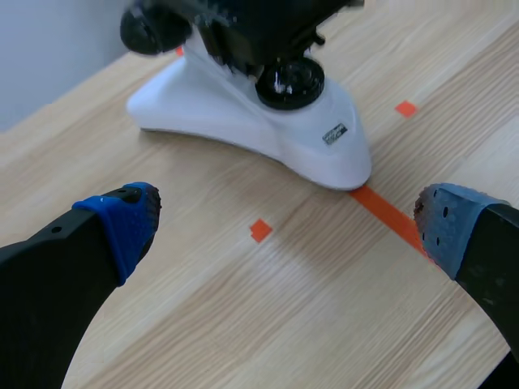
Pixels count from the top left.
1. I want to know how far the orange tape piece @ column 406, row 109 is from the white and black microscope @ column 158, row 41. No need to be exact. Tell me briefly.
roughly 27 centimetres
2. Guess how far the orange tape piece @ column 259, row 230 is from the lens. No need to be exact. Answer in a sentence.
The depth is 32 centimetres.
